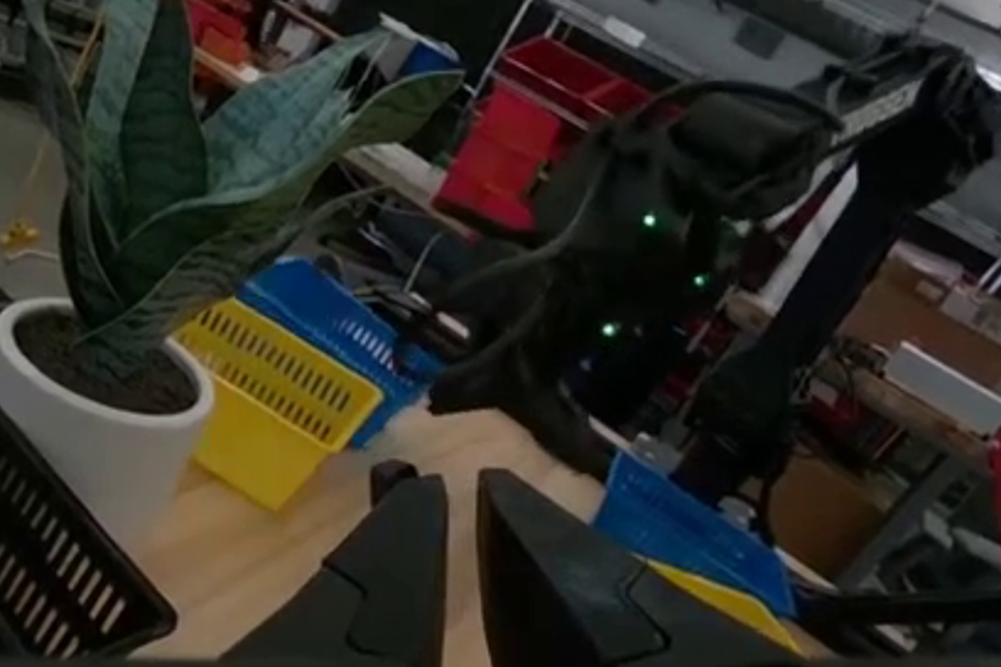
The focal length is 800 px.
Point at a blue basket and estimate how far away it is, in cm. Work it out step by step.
Location: (651, 516)
Edge pixels: (607, 486), (792, 610)
Size in the image = √((792 - 607)² + (610 - 486)²) = 223 px
True size ≈ 16.6 cm
Distance = focal length · true size / size in the image = 800 · 16.6 / 223 = 59.6 cm
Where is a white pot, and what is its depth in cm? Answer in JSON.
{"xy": [116, 452], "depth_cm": 29.9}
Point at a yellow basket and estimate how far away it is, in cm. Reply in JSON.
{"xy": [249, 440], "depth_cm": 42.1}
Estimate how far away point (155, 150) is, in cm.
27.2
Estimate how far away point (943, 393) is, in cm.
175.1
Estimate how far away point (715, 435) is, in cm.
71.2
